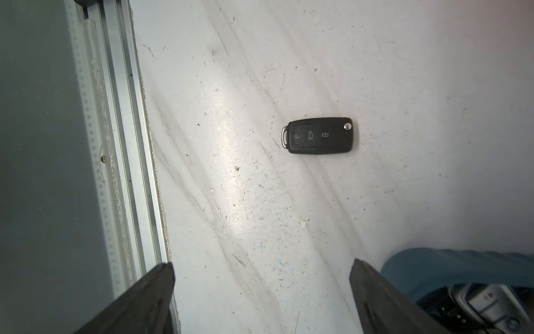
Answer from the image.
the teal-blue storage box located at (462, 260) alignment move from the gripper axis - 160 mm right, 40 mm down
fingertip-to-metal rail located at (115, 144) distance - 279 mm
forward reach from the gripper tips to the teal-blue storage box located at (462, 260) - 41 mm
